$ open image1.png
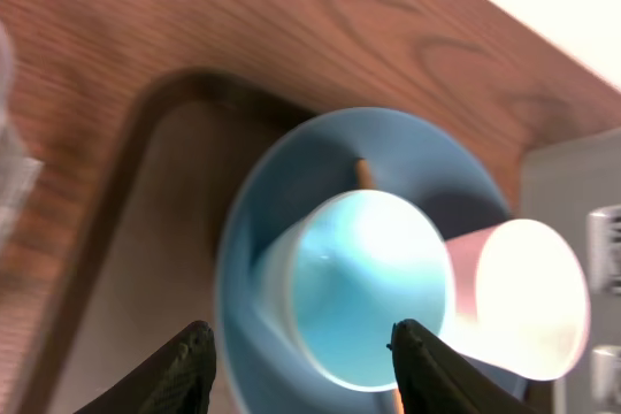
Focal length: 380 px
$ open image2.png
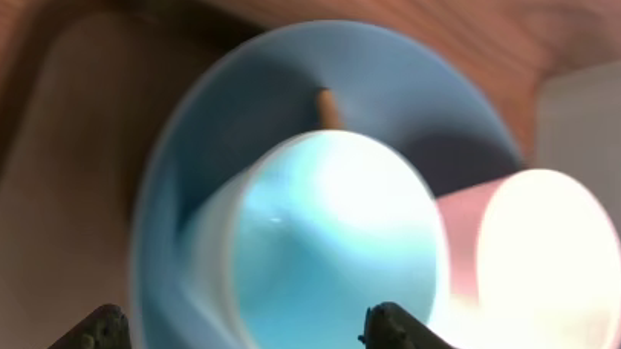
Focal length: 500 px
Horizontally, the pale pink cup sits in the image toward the right.
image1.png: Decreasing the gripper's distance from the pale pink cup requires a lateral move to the right.
